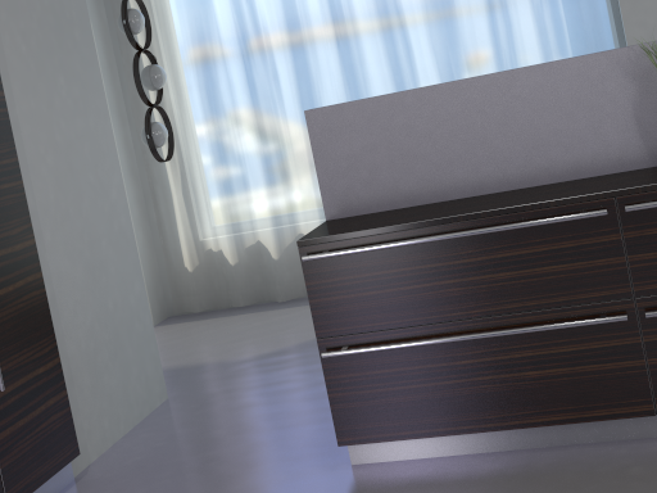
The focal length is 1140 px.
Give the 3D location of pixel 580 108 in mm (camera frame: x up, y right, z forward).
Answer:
(511, 926, 4266)

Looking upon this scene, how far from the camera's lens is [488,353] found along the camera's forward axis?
13.2 ft

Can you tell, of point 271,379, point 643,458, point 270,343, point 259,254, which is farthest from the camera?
point 259,254

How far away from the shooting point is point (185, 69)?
7657mm

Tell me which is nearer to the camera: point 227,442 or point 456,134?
point 456,134

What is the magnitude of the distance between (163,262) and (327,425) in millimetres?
3476

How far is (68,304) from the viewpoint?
489 centimetres

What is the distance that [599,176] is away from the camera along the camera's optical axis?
427 centimetres

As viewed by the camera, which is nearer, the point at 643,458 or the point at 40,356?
the point at 643,458

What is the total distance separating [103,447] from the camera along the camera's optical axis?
16.5ft

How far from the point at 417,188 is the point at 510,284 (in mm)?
662

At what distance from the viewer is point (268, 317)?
7.37 meters

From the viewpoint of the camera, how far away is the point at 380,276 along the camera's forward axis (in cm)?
406

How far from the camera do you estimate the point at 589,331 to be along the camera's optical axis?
12.9 ft

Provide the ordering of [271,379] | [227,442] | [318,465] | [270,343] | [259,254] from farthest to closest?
[259,254] > [270,343] > [271,379] > [227,442] > [318,465]

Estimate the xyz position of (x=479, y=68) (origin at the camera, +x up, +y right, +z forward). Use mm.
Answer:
(1125, 950, 7239)

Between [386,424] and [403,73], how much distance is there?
3.65m

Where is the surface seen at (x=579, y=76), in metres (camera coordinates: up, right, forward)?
(0.63, 0.92, 4.25)

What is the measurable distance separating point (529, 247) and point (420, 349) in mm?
528

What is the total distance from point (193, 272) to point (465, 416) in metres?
4.06

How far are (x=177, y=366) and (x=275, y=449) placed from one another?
194 centimetres

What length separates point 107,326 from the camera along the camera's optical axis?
522 centimetres
